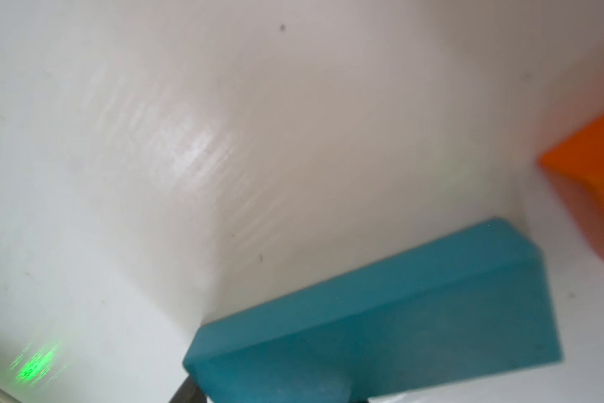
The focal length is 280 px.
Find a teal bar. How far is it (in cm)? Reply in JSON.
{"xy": [379, 307], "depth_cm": 6.3}
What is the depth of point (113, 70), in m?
0.06
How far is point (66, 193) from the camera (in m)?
0.08
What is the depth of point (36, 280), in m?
0.10
